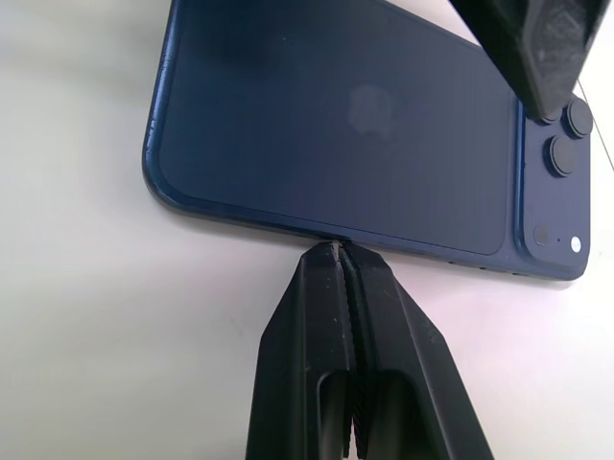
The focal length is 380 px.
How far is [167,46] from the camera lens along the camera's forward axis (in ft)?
0.310

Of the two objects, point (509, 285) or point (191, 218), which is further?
point (509, 285)

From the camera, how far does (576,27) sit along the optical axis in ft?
0.218

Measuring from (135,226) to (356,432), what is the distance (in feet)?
0.225

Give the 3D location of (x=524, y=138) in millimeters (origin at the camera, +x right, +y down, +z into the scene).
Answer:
(88, -36, 150)

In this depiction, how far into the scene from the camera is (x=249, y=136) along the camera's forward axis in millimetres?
95

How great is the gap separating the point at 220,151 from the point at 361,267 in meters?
0.044

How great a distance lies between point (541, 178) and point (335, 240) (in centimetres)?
10.4

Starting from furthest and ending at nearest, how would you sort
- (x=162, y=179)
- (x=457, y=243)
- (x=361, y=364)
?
(x=457, y=243) → (x=162, y=179) → (x=361, y=364)

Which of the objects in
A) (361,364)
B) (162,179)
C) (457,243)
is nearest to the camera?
(361,364)

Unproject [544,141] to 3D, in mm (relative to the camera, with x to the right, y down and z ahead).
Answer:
(101, -37, 158)

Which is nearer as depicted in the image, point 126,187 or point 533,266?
point 126,187

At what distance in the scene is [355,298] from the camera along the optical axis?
67 millimetres

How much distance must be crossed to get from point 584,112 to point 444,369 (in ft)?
0.566

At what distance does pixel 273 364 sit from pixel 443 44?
0.418 ft

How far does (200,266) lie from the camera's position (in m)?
0.097

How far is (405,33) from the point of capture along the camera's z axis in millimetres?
125

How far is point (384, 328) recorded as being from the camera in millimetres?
61

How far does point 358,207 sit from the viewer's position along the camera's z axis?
4.03 inches

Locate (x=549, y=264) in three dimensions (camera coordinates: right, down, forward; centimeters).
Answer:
(9.5, 1.4, 14.5)

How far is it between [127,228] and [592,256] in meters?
0.196

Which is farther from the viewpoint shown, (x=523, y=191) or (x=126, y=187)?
(x=523, y=191)

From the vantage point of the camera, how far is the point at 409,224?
0.360ft
